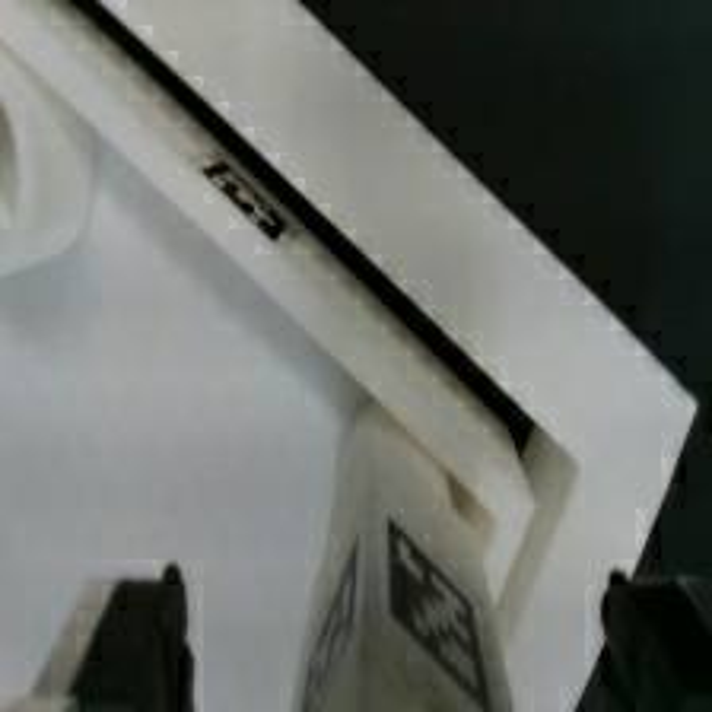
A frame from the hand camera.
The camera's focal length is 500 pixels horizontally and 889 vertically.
Tell me how far into the scene the leg located at column 414, row 589 sits, measured from the camera. I need it in mm. I'd estimate 87 mm.
Please tell me the depth of the point at column 230, row 268 as seen from the camera. I need it in mm. 141 mm from the camera.
What's the range from the camera to the point at column 414, row 440, in mm? About 127 mm from the camera.
the point at column 691, row 58 vs the point at column 338, row 49, which is further away I'd go with the point at column 691, row 58.
what is the distance from camera to the point at column 462, row 367 minus the distance to the point at column 475, row 239
I need it in mm. Just about 26 mm.
The point at column 290, row 519 is less than 100 mm from camera, true? Return a boolean. False
